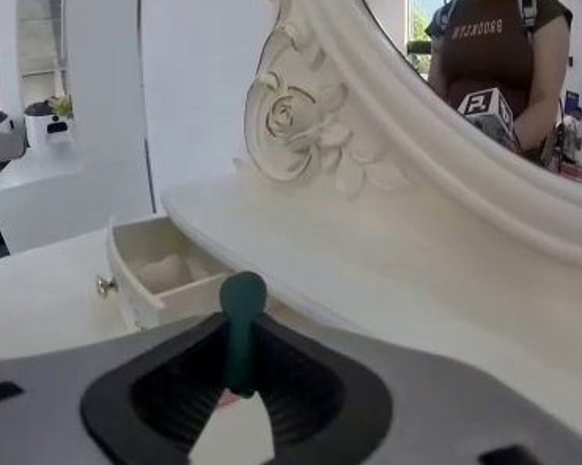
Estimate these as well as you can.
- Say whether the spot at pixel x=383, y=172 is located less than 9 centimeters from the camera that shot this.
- No.
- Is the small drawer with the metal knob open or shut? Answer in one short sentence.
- The small drawer is open.
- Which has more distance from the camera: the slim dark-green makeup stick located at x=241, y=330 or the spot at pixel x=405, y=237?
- The spot at pixel x=405, y=237.
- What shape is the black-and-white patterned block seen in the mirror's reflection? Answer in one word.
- Cube
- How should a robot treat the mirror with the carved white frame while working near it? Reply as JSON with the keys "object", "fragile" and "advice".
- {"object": "mirror", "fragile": true, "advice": "Move slowly nearby and avoid bumping the glass or the carved frame."}
